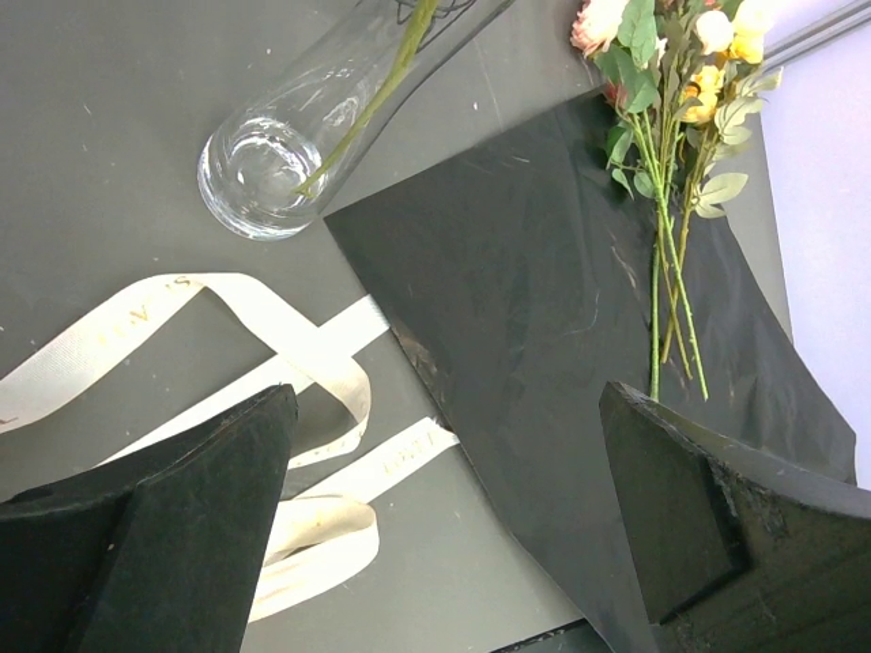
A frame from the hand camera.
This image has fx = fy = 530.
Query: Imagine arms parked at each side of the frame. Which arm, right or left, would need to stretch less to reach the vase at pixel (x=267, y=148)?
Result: left
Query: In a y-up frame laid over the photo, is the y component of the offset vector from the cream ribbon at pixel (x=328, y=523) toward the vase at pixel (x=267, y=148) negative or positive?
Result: positive
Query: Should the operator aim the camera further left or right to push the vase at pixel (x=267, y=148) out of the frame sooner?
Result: right
